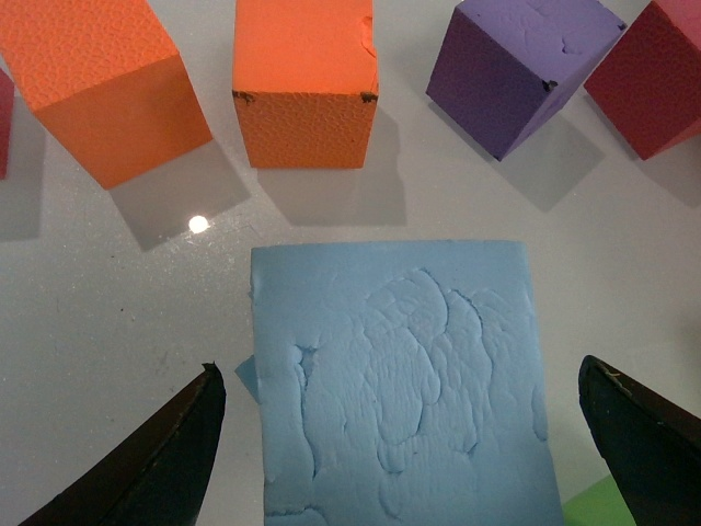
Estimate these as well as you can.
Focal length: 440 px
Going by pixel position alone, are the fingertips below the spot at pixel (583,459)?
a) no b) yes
a
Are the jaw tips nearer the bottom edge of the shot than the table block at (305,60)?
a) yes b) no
a
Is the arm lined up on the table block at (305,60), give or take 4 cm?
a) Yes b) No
b
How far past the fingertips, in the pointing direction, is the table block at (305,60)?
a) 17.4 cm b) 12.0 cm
b
